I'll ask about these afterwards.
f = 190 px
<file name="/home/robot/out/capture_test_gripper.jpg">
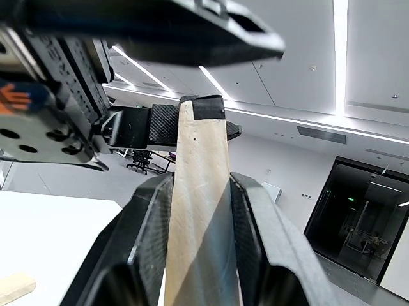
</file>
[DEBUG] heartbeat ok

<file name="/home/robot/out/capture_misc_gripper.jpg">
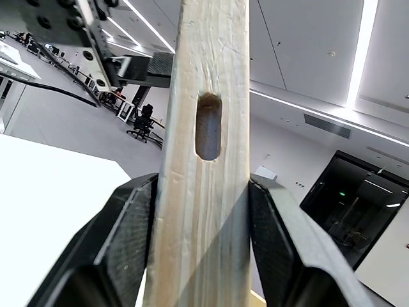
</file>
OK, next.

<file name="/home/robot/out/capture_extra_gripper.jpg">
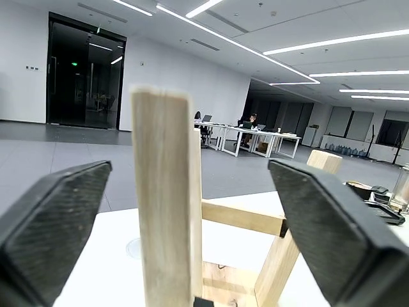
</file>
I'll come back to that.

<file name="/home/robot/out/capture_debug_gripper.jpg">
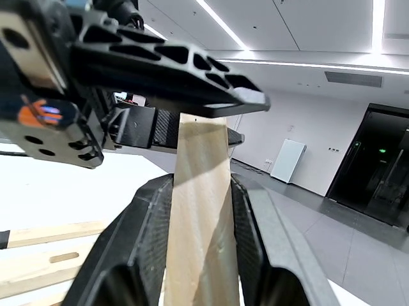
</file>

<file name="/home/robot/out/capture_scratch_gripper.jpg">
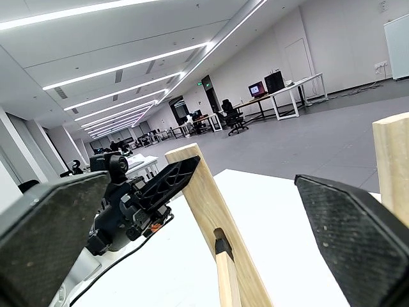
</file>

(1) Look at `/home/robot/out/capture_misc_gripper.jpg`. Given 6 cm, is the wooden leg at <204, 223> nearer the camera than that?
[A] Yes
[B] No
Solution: B
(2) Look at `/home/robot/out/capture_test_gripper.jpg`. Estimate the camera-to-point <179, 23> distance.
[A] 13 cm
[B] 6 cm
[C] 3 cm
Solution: B
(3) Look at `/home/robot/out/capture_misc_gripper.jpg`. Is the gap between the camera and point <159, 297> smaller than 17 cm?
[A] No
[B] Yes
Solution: B
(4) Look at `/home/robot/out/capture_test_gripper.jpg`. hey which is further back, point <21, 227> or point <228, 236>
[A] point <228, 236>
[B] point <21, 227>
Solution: B
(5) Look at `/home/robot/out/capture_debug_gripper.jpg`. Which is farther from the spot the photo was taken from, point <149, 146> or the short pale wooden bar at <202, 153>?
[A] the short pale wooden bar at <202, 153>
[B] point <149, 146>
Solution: B
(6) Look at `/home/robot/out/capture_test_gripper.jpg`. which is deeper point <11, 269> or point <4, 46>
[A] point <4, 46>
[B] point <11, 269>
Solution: B
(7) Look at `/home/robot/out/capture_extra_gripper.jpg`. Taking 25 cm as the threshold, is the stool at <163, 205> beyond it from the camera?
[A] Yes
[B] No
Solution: B
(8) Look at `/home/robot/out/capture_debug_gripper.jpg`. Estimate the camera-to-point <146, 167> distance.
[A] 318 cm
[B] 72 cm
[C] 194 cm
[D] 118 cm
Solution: B
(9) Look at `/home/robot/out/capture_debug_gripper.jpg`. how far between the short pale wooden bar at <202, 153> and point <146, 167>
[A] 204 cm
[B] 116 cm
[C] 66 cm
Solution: C
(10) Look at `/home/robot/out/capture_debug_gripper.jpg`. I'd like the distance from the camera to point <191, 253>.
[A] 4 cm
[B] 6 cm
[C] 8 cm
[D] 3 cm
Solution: C
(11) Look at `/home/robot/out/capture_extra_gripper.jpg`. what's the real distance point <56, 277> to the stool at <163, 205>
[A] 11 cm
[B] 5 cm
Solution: B
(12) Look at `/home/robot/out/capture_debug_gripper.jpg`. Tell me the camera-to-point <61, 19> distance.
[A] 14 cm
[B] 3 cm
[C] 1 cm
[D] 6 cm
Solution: D
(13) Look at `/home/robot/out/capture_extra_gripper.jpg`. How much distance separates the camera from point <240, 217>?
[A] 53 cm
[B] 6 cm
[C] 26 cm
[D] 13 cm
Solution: C
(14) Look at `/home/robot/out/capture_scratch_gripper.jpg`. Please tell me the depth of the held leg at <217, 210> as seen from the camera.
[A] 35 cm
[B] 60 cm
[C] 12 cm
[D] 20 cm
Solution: D
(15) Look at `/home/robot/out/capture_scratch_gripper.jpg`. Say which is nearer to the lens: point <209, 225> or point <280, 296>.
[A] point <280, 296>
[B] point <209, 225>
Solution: B
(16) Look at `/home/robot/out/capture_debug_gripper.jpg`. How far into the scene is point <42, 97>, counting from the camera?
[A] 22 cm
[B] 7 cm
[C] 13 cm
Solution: B
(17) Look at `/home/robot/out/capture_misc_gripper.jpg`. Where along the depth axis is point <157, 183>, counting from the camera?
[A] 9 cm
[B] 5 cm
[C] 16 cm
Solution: A
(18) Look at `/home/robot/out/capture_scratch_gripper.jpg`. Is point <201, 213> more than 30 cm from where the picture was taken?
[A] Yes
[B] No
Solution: B
